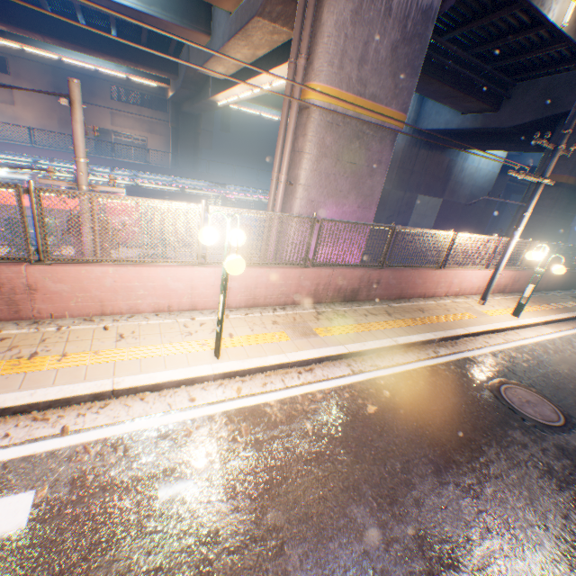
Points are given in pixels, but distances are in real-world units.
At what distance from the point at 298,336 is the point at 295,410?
1827 mm

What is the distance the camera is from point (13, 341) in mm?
4414

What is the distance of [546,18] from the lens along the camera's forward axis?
32.2 feet

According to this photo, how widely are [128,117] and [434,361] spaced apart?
155 ft

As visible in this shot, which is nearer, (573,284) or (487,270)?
(487,270)

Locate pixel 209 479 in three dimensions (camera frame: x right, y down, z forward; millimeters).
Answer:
(-900, 2187, 3293)

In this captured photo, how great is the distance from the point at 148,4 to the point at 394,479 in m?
17.7

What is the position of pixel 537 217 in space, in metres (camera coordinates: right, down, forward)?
(12.50, -3.54, 14.41)

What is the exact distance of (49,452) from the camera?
325 cm

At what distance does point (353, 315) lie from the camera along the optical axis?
744 cm

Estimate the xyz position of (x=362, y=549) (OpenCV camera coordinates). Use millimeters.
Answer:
(757, 2667, 2938)

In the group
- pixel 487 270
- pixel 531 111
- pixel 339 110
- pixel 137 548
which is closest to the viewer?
pixel 137 548

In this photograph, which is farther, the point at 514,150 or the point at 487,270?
the point at 514,150

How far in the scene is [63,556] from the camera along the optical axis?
2488 mm

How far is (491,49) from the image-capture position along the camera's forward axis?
12.6 metres

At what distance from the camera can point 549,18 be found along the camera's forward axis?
985 cm

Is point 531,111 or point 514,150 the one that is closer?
point 531,111

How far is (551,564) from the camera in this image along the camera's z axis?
3.12 m

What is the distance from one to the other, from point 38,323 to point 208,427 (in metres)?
3.53

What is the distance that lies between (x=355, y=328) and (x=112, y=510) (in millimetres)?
5334

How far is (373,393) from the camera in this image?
5137mm

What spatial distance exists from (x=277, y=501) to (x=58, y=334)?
4299 millimetres

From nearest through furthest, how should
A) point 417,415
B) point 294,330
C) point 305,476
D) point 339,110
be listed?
point 305,476 < point 417,415 < point 294,330 < point 339,110
